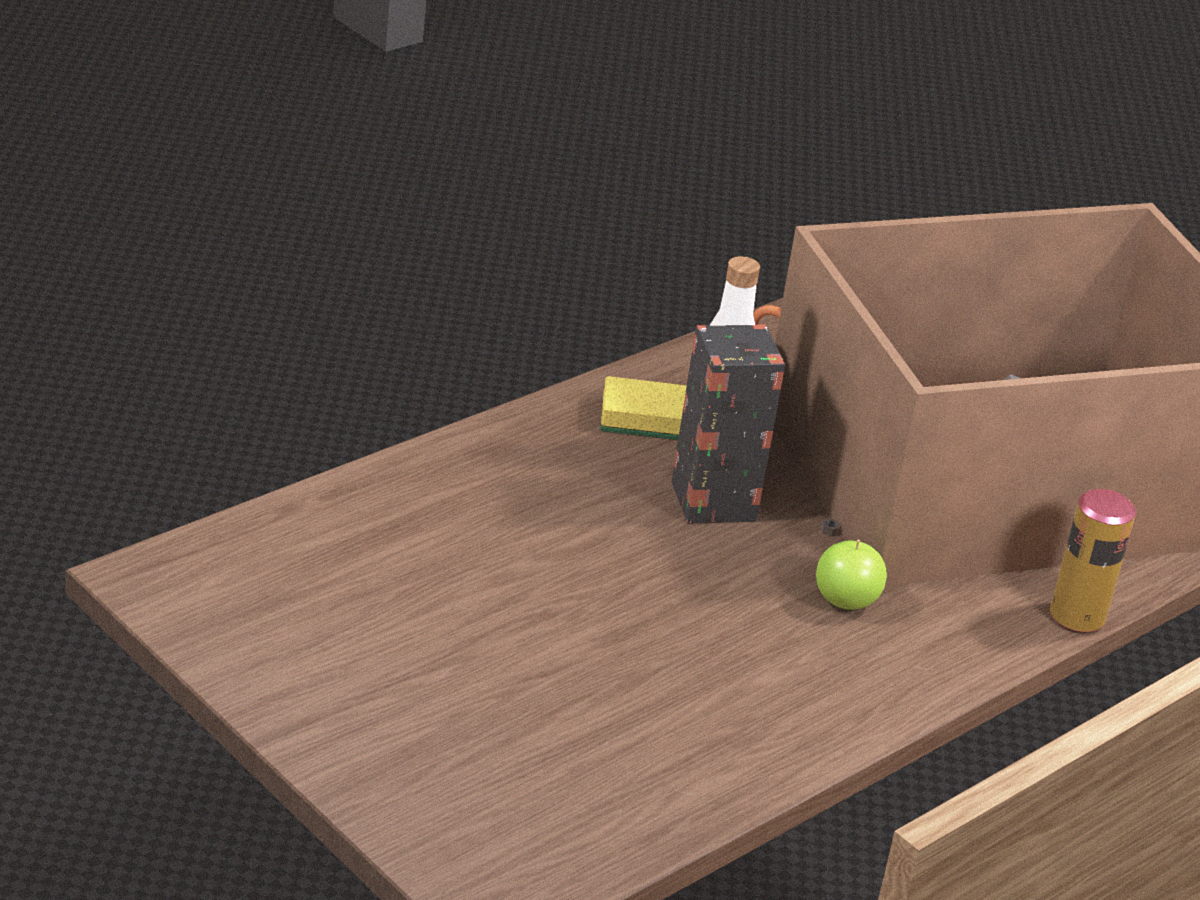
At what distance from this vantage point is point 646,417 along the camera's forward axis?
262.2 centimetres

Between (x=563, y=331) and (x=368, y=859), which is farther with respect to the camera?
(x=563, y=331)

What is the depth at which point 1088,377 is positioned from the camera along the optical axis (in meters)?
2.40

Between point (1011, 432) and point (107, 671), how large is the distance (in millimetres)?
1616

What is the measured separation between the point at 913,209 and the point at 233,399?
1462 mm

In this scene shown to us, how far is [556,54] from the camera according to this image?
5.32 meters

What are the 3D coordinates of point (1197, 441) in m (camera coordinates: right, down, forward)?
(0.570, -0.008, 2.492)

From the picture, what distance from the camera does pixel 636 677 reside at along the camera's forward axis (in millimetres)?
2320

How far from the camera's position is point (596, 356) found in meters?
4.39

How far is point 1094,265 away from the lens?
8.900 feet

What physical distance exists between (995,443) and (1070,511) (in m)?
0.13

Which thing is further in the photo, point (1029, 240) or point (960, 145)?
point (960, 145)

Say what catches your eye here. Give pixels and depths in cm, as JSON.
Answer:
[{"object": "box", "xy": [727, 423], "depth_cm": 245.9}, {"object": "sponge", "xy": [642, 408], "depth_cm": 262.5}]

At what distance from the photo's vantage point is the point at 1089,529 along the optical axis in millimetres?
2383

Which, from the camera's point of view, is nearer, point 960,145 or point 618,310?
point 618,310

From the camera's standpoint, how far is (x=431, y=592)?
93.98 inches

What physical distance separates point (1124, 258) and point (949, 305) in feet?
0.65

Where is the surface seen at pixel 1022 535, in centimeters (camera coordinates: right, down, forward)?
(40.3, 8.2, 249.2)
